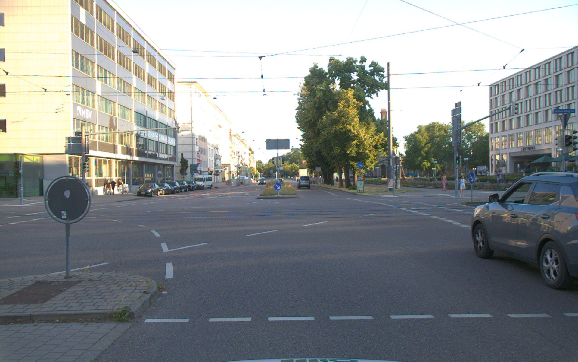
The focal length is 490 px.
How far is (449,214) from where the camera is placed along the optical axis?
18278 mm

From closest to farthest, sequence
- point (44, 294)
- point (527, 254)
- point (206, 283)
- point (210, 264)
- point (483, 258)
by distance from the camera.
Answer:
point (44, 294) < point (206, 283) < point (527, 254) < point (210, 264) < point (483, 258)

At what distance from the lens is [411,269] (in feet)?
27.6

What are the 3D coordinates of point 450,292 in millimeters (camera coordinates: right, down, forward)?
(2189, 1513, 6774)

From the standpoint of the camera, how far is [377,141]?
2235 inches

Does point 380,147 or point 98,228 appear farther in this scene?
point 380,147

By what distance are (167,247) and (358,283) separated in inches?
222

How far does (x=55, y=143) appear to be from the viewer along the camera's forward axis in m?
47.9

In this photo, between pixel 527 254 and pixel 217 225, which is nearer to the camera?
pixel 527 254

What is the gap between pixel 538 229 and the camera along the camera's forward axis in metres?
7.56

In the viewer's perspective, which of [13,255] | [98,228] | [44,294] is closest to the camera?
[44,294]

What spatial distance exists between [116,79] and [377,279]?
60.9 metres

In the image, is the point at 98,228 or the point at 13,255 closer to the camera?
the point at 13,255

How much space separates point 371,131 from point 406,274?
49776mm

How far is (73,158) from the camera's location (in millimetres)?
50424

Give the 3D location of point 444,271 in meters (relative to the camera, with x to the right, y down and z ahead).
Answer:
(2.56, 1.50, 8.25)

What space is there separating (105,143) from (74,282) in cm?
5428

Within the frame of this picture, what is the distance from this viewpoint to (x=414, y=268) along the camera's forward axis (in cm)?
865

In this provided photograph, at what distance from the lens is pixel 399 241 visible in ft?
39.0

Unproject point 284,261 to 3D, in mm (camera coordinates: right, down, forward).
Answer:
(-169, 1505, 9220)

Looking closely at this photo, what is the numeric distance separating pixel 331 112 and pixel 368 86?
608 centimetres

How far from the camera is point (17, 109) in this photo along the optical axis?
47.9 m

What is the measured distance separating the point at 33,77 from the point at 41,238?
133ft
